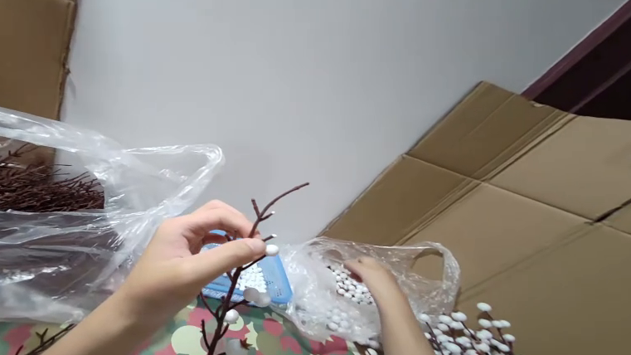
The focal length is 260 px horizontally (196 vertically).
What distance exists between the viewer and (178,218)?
0.151 meters

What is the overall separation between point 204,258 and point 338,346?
0.484 meters

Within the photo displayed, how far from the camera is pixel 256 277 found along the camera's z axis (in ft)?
1.652

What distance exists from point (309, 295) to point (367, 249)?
216 mm

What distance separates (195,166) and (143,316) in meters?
0.322

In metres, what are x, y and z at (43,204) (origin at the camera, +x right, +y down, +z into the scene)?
(-0.388, 0.048, 0.269)

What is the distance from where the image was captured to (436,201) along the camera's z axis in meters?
0.680

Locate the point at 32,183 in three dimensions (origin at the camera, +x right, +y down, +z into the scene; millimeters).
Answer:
(-467, 6, 309)

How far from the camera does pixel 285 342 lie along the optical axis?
406mm

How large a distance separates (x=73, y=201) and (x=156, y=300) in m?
0.342

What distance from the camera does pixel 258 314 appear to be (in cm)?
42.6

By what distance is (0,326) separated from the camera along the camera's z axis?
0.180 meters

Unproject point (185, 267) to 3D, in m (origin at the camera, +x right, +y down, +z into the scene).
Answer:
(-0.064, 0.063, 0.117)

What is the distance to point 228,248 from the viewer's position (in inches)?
5.21

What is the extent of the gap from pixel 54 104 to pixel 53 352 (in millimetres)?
442

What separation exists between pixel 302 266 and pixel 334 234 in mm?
138

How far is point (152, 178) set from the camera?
35.8cm

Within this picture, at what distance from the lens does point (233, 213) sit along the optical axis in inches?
6.73
